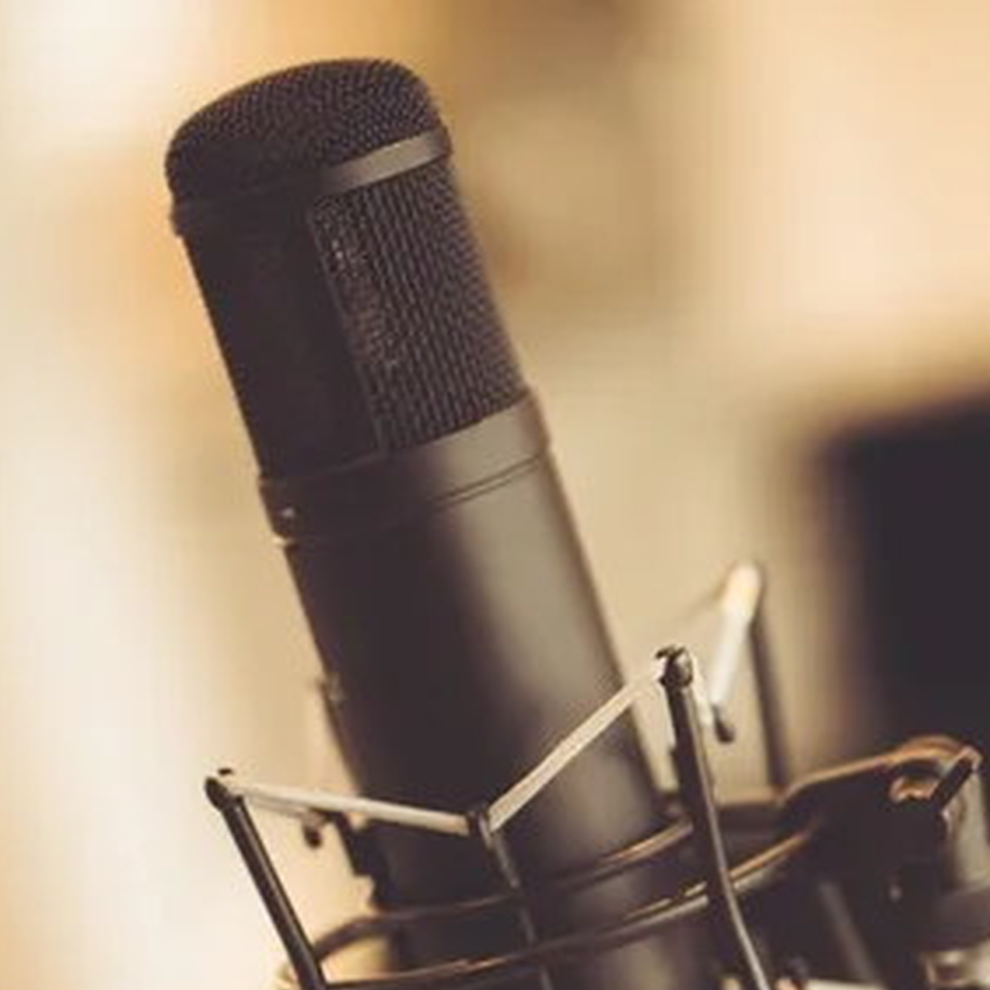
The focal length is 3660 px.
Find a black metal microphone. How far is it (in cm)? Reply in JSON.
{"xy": [442, 596], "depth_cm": 66.9}
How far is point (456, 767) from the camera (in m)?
0.673
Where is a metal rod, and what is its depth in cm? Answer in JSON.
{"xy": [725, 886], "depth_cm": 65.6}
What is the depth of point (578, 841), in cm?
67.9
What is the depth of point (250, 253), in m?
0.644
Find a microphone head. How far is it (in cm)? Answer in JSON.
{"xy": [337, 271], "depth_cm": 64.6}
